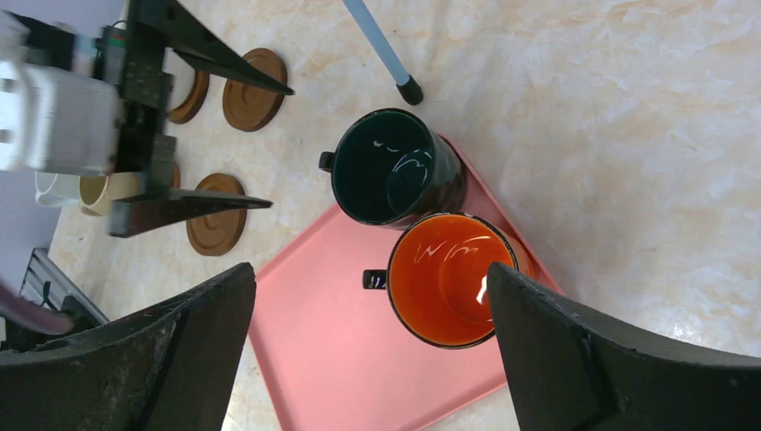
> If the goal is alignment with the dark green cup, is the correct sideways move for the gripper right or left?
right
> Which side is the dark green cup on compared to the brown coaster located at (x=252, y=103) in the image, right or left?
right
> Would the fingertips stop short of the dark green cup with the gripper advancing 80 mm? Write 1 for yes and 0 for no.
1
